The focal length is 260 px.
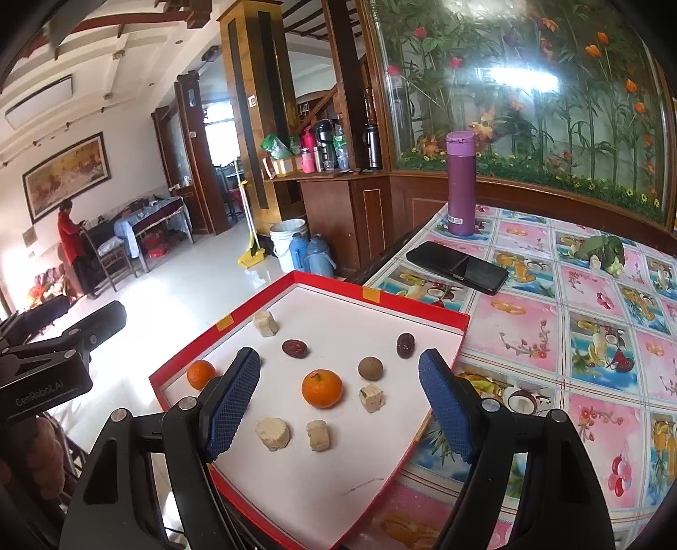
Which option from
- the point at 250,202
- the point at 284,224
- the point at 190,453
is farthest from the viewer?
the point at 250,202

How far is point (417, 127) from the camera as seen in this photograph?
1.26 metres

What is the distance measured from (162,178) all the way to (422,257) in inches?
204.51

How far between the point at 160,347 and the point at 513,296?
194.6 centimetres

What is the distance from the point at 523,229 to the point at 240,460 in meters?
0.66

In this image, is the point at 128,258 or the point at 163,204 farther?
the point at 163,204

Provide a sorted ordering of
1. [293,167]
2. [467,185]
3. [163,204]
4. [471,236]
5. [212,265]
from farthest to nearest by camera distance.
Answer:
[163,204] → [212,265] → [293,167] → [471,236] → [467,185]

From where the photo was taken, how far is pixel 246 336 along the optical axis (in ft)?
1.03

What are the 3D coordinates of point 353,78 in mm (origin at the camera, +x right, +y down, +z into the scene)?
(109, -1312, 1289)

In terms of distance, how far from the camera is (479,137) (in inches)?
40.55

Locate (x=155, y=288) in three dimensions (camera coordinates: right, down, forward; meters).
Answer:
(-1.933, 0.067, 2.302)

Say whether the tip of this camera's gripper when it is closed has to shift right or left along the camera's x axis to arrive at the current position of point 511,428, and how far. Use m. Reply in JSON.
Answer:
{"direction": "right", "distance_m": 0.051}

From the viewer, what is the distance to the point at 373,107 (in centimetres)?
140.1

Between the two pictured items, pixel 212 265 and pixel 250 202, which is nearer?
pixel 250 202

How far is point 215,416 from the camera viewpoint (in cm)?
6.8

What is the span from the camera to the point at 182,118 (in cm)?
261.9

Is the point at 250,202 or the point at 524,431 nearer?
the point at 524,431

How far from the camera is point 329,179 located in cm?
151.5

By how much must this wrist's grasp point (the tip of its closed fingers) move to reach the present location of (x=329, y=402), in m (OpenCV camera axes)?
(-0.007, 0.064, 0.073)

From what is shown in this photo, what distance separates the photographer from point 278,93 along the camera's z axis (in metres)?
1.73

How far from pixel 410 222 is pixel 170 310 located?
78.38 inches

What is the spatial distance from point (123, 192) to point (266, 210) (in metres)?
3.44

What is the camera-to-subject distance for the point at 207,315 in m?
1.76

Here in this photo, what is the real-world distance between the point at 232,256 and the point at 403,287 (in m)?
2.59

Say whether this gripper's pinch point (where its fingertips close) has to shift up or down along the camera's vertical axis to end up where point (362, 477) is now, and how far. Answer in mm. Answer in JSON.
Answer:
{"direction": "down", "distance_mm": 109}

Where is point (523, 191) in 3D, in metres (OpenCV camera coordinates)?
(0.916, -0.448, 0.975)

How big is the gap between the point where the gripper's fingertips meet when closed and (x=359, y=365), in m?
0.11
